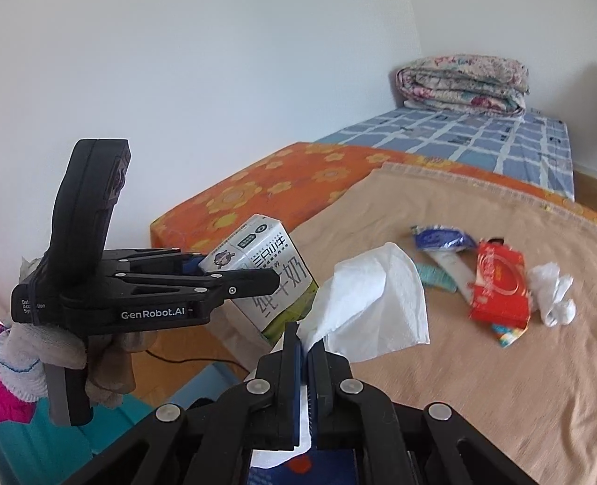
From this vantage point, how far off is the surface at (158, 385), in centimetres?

68.2 cm

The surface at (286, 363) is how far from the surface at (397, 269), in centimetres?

7.5 cm

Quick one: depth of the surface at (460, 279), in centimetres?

33.9 cm

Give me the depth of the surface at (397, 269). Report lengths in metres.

0.136 m

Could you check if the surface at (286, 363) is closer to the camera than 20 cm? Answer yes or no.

yes

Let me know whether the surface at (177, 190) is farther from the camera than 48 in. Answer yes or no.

no

